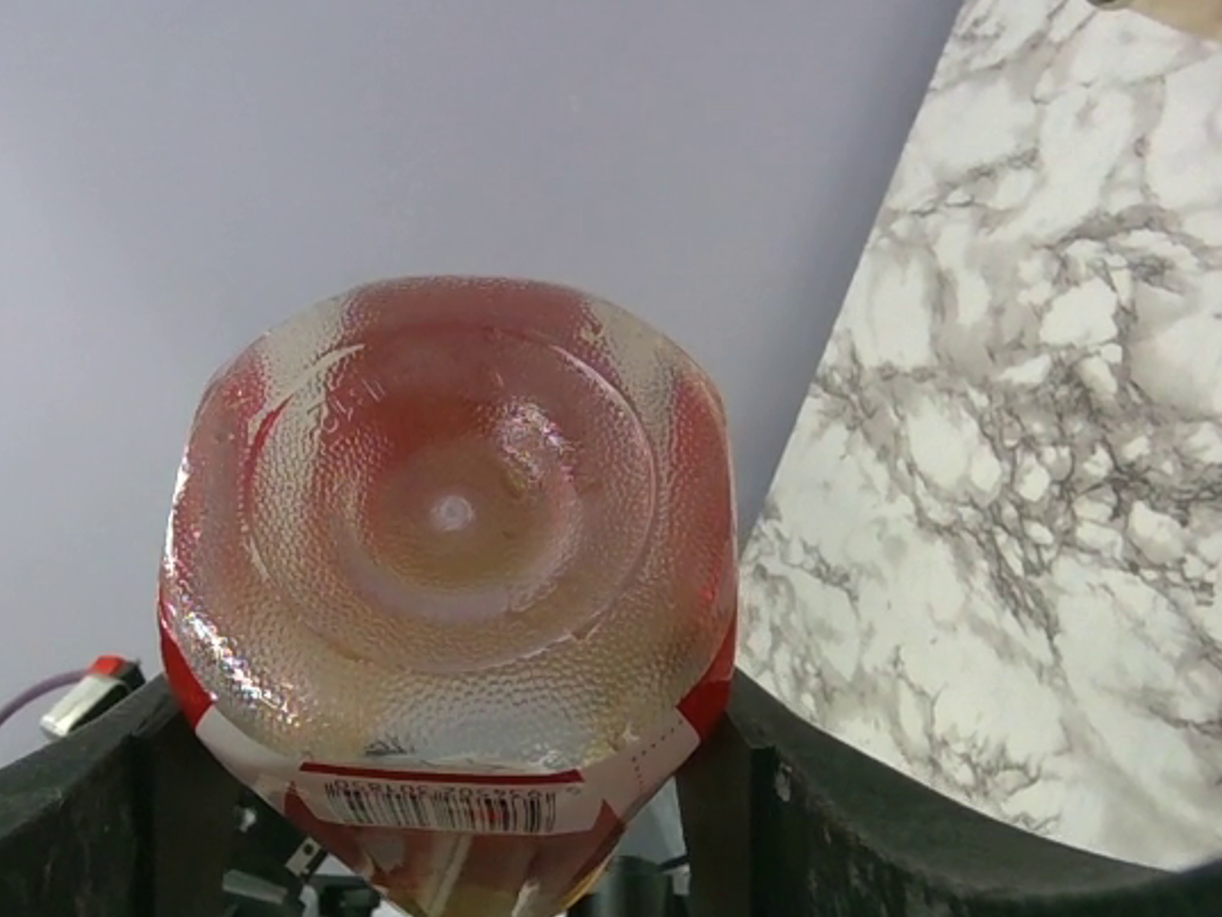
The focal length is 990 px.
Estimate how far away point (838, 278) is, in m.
0.852
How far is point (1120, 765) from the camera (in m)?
0.478
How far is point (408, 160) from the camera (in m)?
0.776
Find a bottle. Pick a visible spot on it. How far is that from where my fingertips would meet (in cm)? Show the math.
Where the fingertips would meet: at (453, 656), depth: about 14.9 cm
Bottle: at (447, 585), depth: about 10.6 cm
Ahead = object depth - fingertip depth = 10.6 - 14.9 = -4.3 cm
Right of the fingertips: about 0.1 cm
Down from the fingertips: about -1.3 cm
Straight-line distance = sqrt(ahead^2 + right^2 + down^2) = sqrt((-4.3)^2 + 0.1^2 + (-1.3)^2) = 4.5 cm
